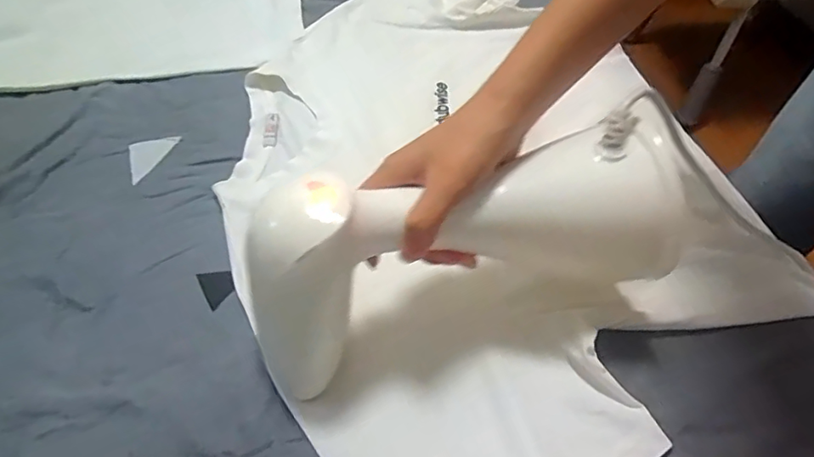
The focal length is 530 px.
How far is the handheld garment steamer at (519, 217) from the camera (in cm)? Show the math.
Endpoints: (252, 303), (684, 152)
Actual size ~ 28.7 cm
Apparent size = sqrt((684 - 252)**2 + (303 - 152)**2) = 458 px
Distance from the camera = focal length * actual size / apparent size = 530 * 28.7 / 458 = 33.2 cm
